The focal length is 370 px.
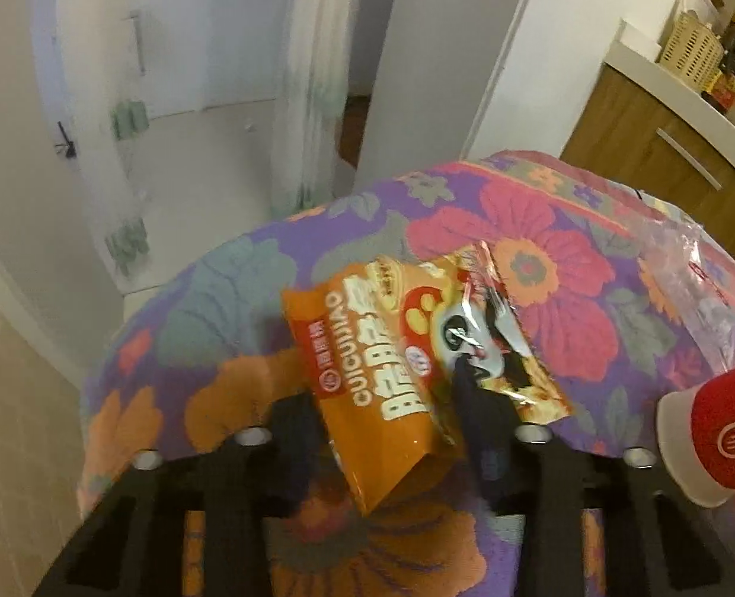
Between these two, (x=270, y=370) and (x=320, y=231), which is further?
(x=320, y=231)

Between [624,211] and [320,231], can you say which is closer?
[320,231]

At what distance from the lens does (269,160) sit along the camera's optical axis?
4.349ft

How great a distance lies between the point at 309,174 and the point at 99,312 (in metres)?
0.651

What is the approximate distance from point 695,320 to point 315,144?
0.780 m

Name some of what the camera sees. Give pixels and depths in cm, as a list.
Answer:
- orange snack wrapper [389,365]: 10.3 cm
- floral tablecloth [544,263]: 18.2 cm

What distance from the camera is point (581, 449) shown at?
123 mm

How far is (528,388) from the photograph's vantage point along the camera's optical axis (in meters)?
0.124

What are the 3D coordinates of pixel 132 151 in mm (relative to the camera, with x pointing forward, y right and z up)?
(1292, -1072, 633)

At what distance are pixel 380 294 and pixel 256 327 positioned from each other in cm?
5.3

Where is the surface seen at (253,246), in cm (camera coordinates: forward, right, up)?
(16.8, -5.5, 2.4)

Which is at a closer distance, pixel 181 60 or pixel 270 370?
pixel 270 370

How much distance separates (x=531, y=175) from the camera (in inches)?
9.17

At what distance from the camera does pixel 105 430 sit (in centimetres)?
10.6

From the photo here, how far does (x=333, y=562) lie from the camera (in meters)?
0.094

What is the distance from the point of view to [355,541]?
10.0 centimetres

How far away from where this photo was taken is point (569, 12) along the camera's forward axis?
1.077ft

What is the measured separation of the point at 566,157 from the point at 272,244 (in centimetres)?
65.7
